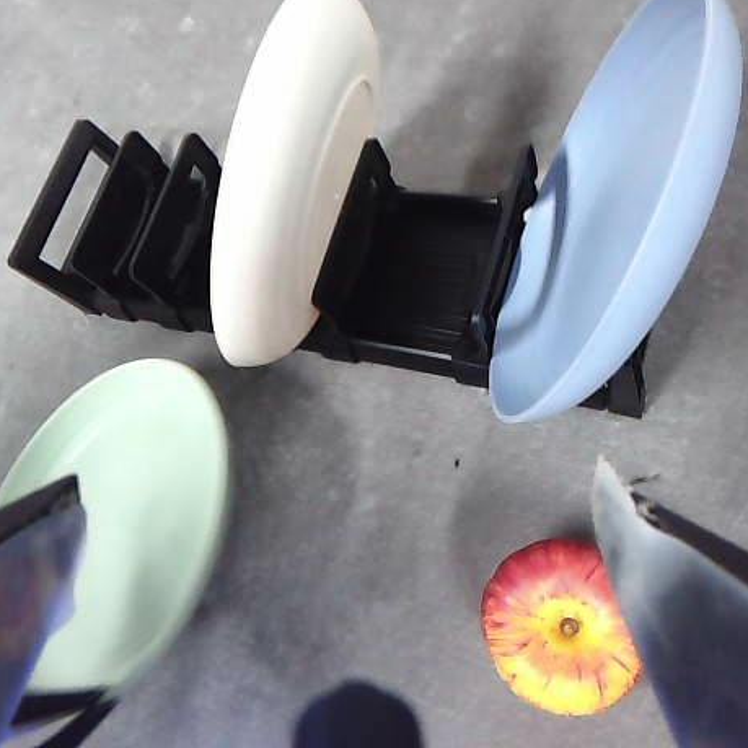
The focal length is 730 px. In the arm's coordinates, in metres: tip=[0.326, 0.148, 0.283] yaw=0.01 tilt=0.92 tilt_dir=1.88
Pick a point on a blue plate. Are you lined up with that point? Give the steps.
Blue plate: at (620, 211)
Spot straight below the gripper: (520, 638)
Offset right in the image ≈ 0.068 m
Offset up in the image ≈ 0.185 m
Image right, in the arm's axes = (cos(yaw), sin(yaw)) = (cos(0.01), sin(0.01)) = (1.000, 0.010)
Image up, in the arm's axes = (-sin(yaw), cos(yaw)) = (-0.010, 1.000)
Move = offset right × image right + offset up × image up = 0.068 × (1.000, 0.010) + 0.185 × (-0.010, 1.000) = (0.066, 0.186) m
Goal = tip + move = (0.326, 0.148) + (0.066, 0.186) = (0.392, 0.334) m
Distance to move = √(0.066² + 0.186²) = 0.197 m
Lined up (within 0.02 m)? 0.197 ≥ 0.02, so no
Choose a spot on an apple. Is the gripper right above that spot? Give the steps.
Apple: at (561, 626)
Spot straight below the gripper: (520, 638)
Offset right in the image ≈ 0.017 m
Offset up in the image ≈ 0.004 m
Image right, in the arm's axes = (cos(yaw), sin(yaw)) = (cos(0.01), sin(0.01)) = (1.000, 0.010)
Image up, in the arm's axes = (-sin(yaw), cos(yaw)) = (-0.010, 1.000)
Move = offset right × image right + offset up × image up = 0.017 × (1.000, 0.010) + 0.004 × (-0.010, 1.000) = (0.017, 0.004) m
Goal = tip + move = (0.326, 0.148) + (0.017, 0.004) = (0.343, 0.152) m
Distance to move = √(0.017² + 0.004²) = 0.017 m
Lined up (within 0.02 m)? 0.017 < 0.02, so yes
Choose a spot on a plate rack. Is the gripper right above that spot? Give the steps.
Plate rack: at (416, 266)
Spot straight below the gripper: (520, 638)
Offset right in the image ≈ -0.048 m
Offset up in the image ≈ 0.222 m
Image right, in the arm's axes = (cos(yaw), sin(yaw)) = (cos(0.01), sin(0.01)) = (1.000, 0.010)
Image up, in the arm's axes = (-sin(yaw), cos(yaw)) = (-0.010, 1.000)
Move = offset right × image right + offset up × image up = -0.048 × (1.000, 0.010) + 0.222 × (-0.010, 1.000) = (-0.050, 0.222) m
Goal = tip + move = (0.326, 0.148) + (-0.050, 0.222) = (0.276, 0.370) m
Distance to move = √((-0.050)² + 0.222²) = 0.228 m
Lined up (within 0.02 m)? 0.228 ≥ 0.02, so no
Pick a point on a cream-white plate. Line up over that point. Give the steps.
Cream-white plate: at (294, 168)
Spot straight below the gripper: (520, 638)
Offset right in the image ≈ -0.058 m
Offset up in the image ≈ 0.172 m
Image right, in the arm's axes = (cos(yaw), sin(yaw)) = (cos(0.01), sin(0.01)) = (1.000, 0.010)
Image up, in the arm's axes = (-sin(yaw), cos(yaw)) = (-0.010, 1.000)
Move = offset right × image right + offset up × image up = -0.058 × (1.000, 0.010) + 0.172 × (-0.010, 1.000) = (-0.060, 0.171) m
Goal = tip + move = (0.326, 0.148) + (-0.060, 0.171) = (0.266, 0.319) m
Distance to move = √((-0.060)² + 0.171²) = 0.181 m
Already lined up (within 0.02 m)? 0.181 ≥ 0.02, so no
